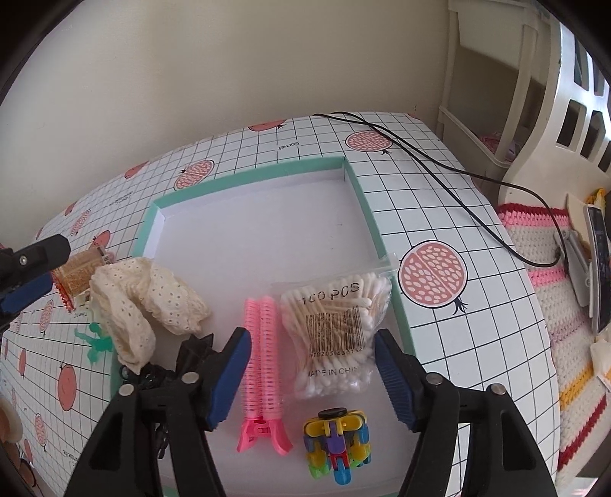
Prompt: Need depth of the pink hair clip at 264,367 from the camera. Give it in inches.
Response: 5.2 in

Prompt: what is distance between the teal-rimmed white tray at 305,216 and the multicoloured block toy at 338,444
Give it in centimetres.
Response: 18.4 cm

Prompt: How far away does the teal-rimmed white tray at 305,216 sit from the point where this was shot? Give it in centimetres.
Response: 21.7 cm

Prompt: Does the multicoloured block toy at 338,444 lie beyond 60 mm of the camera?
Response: yes

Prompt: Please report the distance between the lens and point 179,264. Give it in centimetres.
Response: 20.6 cm

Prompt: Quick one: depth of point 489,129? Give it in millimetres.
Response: 339 mm

